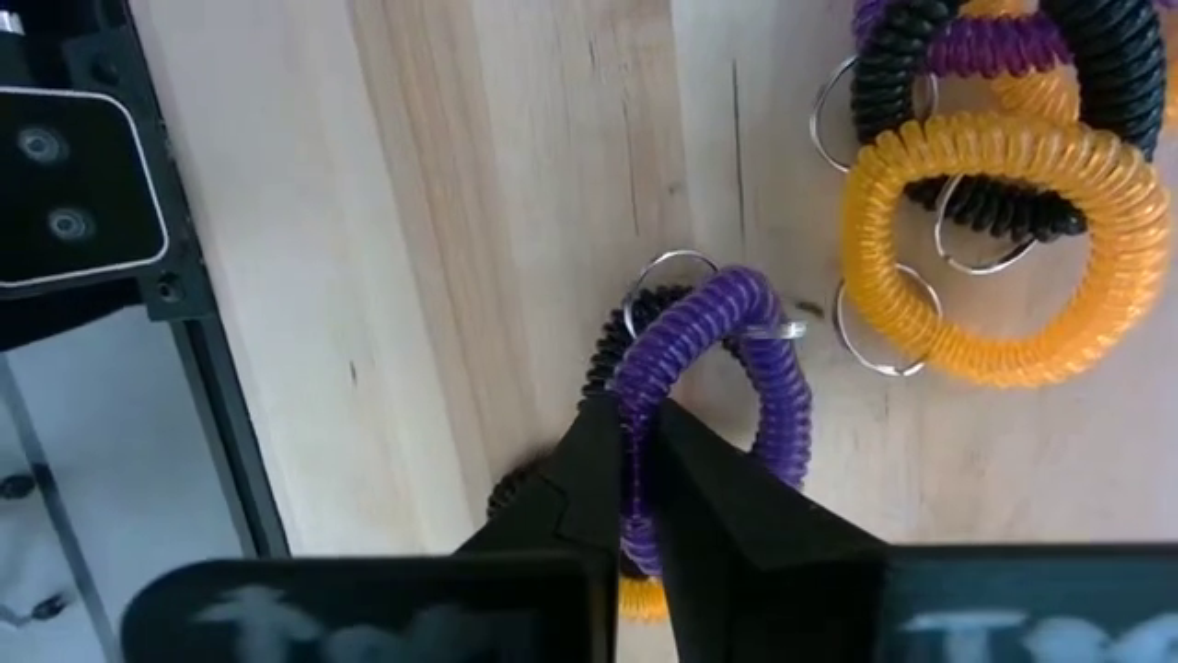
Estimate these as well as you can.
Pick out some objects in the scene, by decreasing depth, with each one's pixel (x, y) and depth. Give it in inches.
black spiral keychain: [641, 597]; 5.3 in
orange spiral keychain: [1053, 96]; 3.9 in
orange spiral keychain: [1123, 197]; 3.6 in
black spiral keychain: [1118, 50]; 3.4 in

